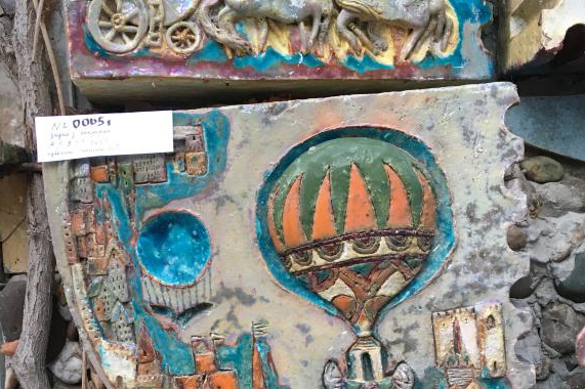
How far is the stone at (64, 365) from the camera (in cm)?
85.1
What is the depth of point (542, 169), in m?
0.753
